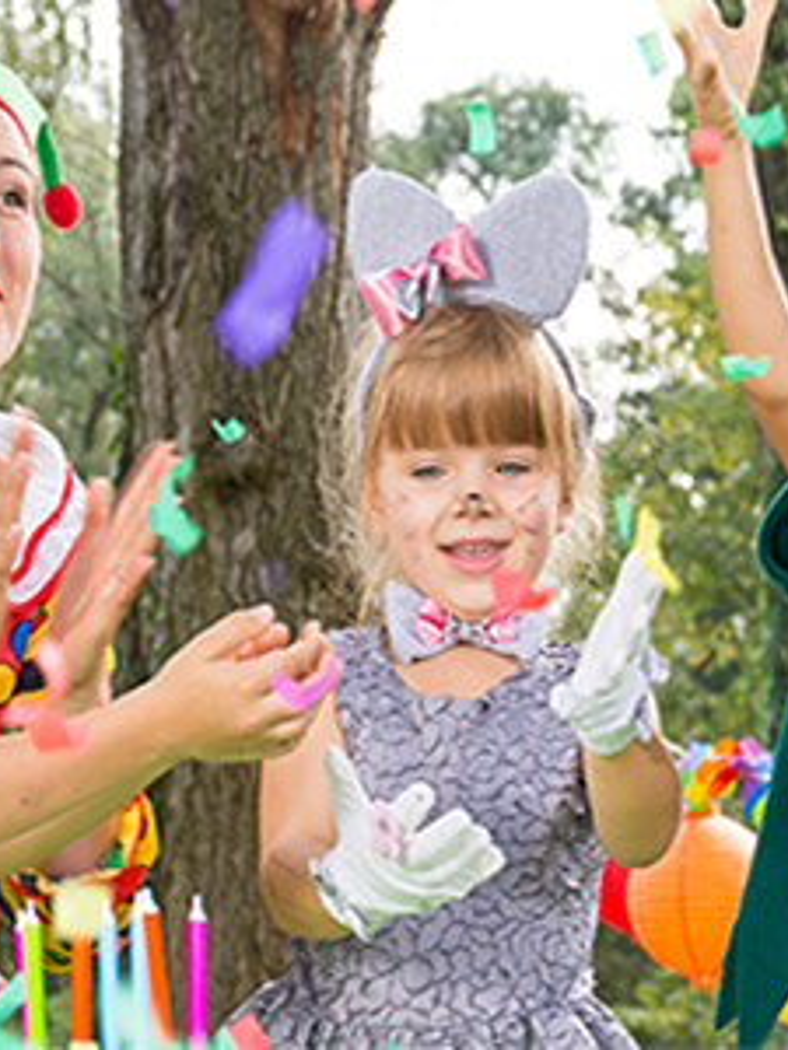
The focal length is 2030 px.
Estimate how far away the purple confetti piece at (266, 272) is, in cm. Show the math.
Edge pixels: (313, 212), (231, 362)
Real size ~ 31.3 cm
Size in the image = sqrt((313 - 231)**2 + (362 - 212)**2) = 171 px
Depth = focal length * real size / size in the image = 2030 * 31.3 / 171 = 371.6 cm
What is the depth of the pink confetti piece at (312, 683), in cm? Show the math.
Edge pixels: (273, 693), (340, 672)
Real size ~ 6.2 cm
Size in the image = sqrt((340 - 273)**2 + (693 - 672)**2) = 70 px
Depth = focal length * real size / size in the image = 2030 * 6.2 / 70 = 179.8 cm
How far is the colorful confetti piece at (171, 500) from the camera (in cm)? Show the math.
Edge pixels: (174, 462), (185, 555)
Real size ~ 11.0 cm
Size in the image = sqrt((185 - 174)**2 + (555 - 462)**2) = 94 px
Depth = focal length * real size / size in the image = 2030 * 11.0 / 94 = 237.6 cm
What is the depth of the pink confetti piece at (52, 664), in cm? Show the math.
Edge pixels: (42, 639), (65, 695)
Real size ~ 6.8 cm
Size in the image = sqrt((65 - 42)**2 + (695 - 639)**2) = 61 px
Depth = focal length * real size / size in the image = 2030 * 6.8 / 61 = 226.3 cm
